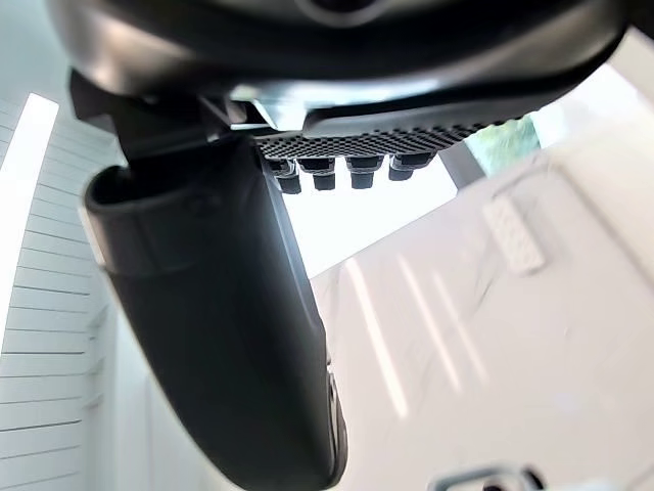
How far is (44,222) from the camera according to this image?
1388 millimetres

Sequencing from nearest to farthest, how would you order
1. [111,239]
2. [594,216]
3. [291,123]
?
1. [111,239]
2. [291,123]
3. [594,216]

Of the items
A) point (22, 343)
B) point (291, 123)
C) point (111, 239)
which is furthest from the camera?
point (22, 343)

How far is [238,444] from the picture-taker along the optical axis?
0.212ft

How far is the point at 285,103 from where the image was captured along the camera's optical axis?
58 mm

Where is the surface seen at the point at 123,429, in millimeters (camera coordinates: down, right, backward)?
(681, -806, -1167)

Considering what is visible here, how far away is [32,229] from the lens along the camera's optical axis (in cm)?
133.9

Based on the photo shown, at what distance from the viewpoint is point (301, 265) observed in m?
0.077

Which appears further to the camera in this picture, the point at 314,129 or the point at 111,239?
the point at 314,129

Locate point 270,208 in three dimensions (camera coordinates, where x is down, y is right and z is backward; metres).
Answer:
(-0.008, -0.013, -0.060)

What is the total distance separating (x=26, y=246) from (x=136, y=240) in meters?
1.799

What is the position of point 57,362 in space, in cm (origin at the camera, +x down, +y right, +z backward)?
(45.5, -112.2, -123.3)

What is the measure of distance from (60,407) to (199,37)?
5.511 feet

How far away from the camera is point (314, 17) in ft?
0.137

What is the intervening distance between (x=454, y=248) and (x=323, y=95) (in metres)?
0.950

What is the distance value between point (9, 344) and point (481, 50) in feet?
5.628

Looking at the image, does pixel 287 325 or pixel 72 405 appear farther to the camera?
pixel 72 405

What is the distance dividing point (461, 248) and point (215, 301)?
0.950m

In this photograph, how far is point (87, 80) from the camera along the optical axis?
47 millimetres

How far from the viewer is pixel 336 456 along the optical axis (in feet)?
0.268

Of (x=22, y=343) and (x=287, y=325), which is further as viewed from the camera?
(x=22, y=343)

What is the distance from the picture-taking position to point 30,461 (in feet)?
3.508

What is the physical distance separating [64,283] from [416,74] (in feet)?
5.888
